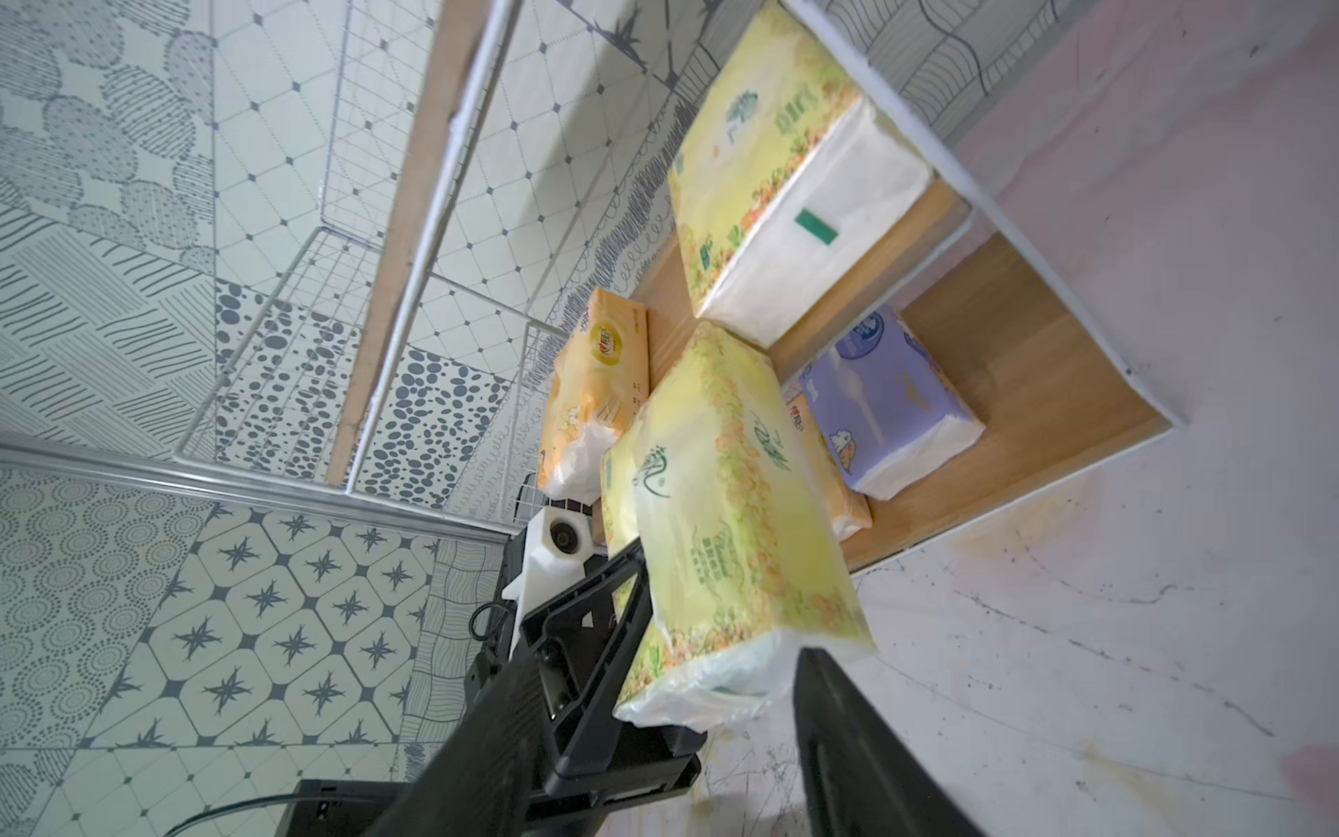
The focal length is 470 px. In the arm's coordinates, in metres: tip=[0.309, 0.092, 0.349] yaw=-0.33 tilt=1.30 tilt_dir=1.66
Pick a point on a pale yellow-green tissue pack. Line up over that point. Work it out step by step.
Pale yellow-green tissue pack: pixel (746, 568)
Spot straight below the gripper: (1188, 733)
Offset right in the picture ~ -0.005 m
Offset up in the picture ~ 0.028 m
Picture right, in the arm's axes = (cos(yaw), sin(yaw)) = (cos(-0.33), sin(-0.33)) = (0.946, -0.324)
Picture up, in the arm's axes = (-sin(yaw), cos(yaw)) = (0.324, 0.946)
Move = offset right * picture right + offset up * picture up = -0.005 * (0.946, -0.324) + 0.028 * (0.324, 0.946) = (0.004, 0.028) m
Goal = tip + move = (0.309, 0.092) + (0.004, 0.028) = (0.313, 0.120) m
Length of the move = sqrt(0.004**2 + 0.028**2) = 0.028 m
Lined up before the move (within 0.02 m)? 0.028 >= 0.02, so no
